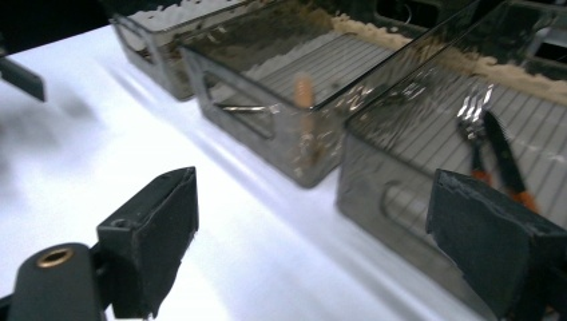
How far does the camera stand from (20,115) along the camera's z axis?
0.319 metres

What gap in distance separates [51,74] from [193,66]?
27.0 cm

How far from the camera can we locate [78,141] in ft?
0.926

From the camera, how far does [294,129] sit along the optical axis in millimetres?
186

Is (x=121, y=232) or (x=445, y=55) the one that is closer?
(x=121, y=232)

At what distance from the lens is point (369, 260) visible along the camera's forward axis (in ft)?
0.595

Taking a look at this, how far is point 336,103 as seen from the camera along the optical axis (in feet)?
0.593

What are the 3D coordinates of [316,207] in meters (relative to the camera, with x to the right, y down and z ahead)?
(0.024, 0.034, 0.211)

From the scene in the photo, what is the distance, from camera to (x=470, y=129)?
0.256 m

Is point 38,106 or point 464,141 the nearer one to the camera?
point 464,141

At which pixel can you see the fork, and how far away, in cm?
(471, 114), 27.1 cm

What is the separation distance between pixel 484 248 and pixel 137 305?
83 mm

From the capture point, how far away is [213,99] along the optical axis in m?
0.255

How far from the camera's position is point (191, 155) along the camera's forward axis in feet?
0.840

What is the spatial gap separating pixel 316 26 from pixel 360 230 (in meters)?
0.284

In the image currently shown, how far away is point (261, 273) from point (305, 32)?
0.299 metres

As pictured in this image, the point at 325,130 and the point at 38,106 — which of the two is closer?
the point at 325,130

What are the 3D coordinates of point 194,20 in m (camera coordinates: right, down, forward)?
(-0.085, -0.135, 0.279)
